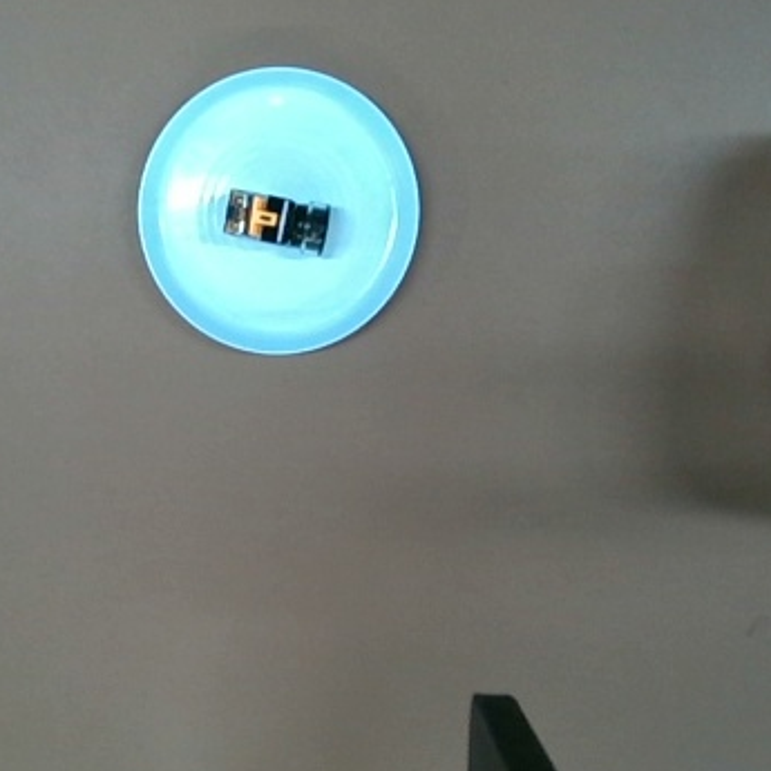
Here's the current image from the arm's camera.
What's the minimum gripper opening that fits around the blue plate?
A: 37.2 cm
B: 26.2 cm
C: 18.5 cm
C: 18.5 cm
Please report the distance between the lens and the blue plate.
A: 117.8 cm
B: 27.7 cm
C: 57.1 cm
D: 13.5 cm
C: 57.1 cm
